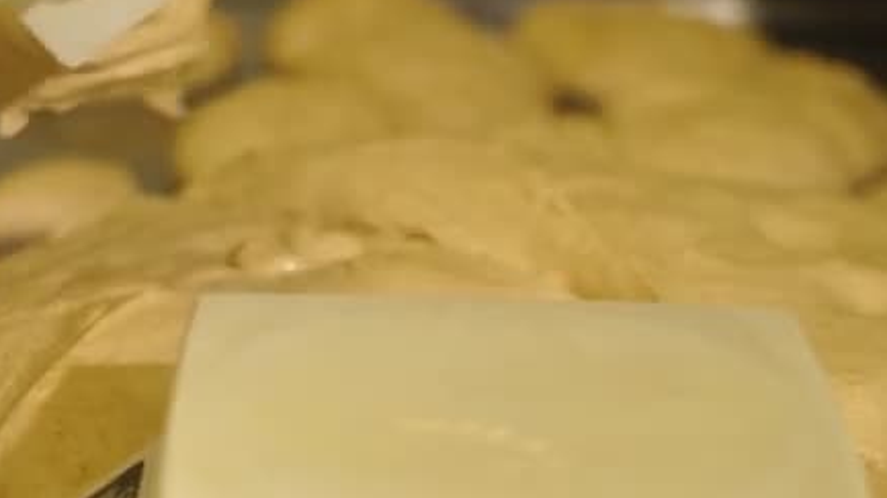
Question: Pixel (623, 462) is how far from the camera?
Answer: 0.96 metres.

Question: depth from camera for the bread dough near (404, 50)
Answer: 1.56 metres.

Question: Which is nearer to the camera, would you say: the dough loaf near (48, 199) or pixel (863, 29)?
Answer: The dough loaf near (48, 199).

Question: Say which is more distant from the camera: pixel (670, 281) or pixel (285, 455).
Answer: Pixel (670, 281).

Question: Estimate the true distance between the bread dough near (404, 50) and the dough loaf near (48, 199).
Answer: 0.26 metres.

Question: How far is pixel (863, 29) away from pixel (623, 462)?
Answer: 0.77 metres.

